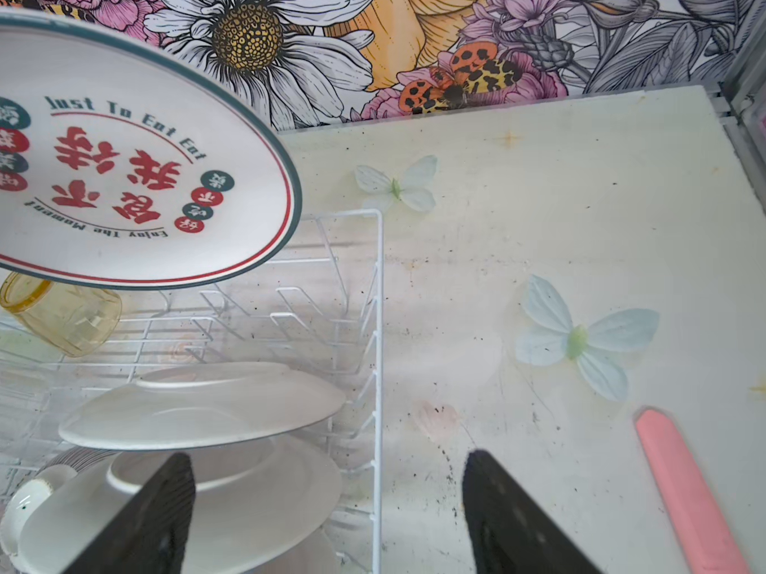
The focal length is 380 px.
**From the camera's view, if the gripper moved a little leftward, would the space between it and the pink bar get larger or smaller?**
Larger

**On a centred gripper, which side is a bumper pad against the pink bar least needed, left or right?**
Left

